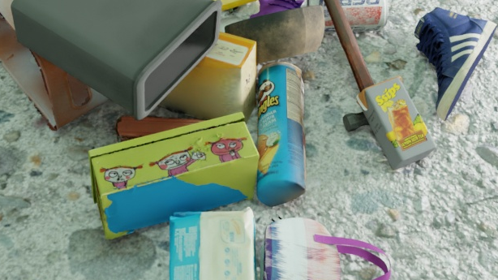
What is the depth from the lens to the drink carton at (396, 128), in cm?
112.9
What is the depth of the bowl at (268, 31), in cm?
119.7
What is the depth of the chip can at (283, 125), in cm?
112.3
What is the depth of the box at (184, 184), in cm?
102.8
